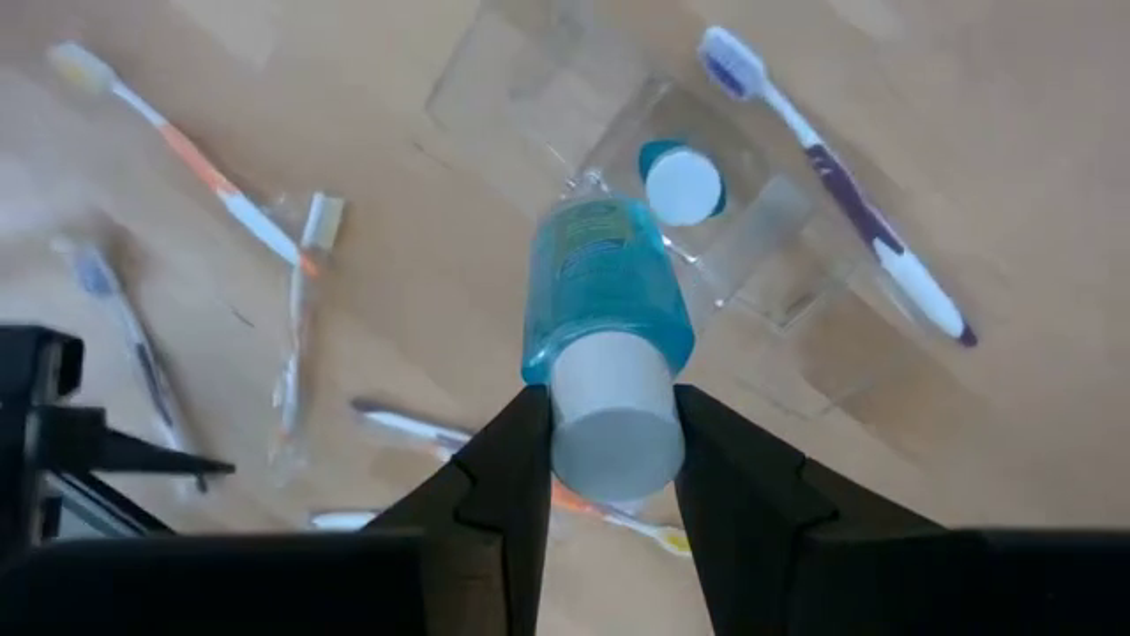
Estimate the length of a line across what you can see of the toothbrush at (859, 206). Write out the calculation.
Actual size ≈ 18.2 cm
Edge pixels: (705, 34), (977, 338)
Size in the image = sqrt((977 - 705)^2 + (338 - 34)^2) = 408 px
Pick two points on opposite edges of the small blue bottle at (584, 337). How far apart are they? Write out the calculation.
Actual size ≈ 3.3 cm
Edge pixels: (524, 334), (693, 343)
Size in the image = sqrt((693 - 524)^2 + (343 - 334)^2) = 169 px
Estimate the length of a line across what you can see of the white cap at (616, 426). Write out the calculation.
Actual size ≈ 2.9 cm
Edge pixels: (613, 332), (620, 499)
Size in the image = sqrt((620 - 613)^2 + (499 - 332)^2) = 167 px
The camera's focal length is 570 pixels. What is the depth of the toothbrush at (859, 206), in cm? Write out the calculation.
Depth = focal length * actual size / size in the image = 570 * 18.2 / 408 = 25.4 cm
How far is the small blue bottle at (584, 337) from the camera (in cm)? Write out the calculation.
Depth = focal length * actual size / size in the image = 570 * 3.3 / 169 = 11.1 cm
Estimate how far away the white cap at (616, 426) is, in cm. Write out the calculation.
Depth = focal length * actual size / size in the image = 570 * 2.9 / 167 = 9.9 cm
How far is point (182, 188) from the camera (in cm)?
32.8
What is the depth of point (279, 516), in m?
0.418
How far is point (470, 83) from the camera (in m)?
0.268
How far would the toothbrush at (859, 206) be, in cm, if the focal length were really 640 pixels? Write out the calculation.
Depth = focal length * actual size / size in the image = 640 * 18.2 / 408 = 28.5 cm
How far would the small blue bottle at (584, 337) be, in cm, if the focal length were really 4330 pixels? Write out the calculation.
Depth = focal length * actual size / size in the image = 4330 * 3.3 / 169 = 84.6 cm
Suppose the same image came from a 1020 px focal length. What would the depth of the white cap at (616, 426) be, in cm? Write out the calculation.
Depth = focal length * actual size / size in the image = 1020 * 2.9 / 167 = 17.7 cm
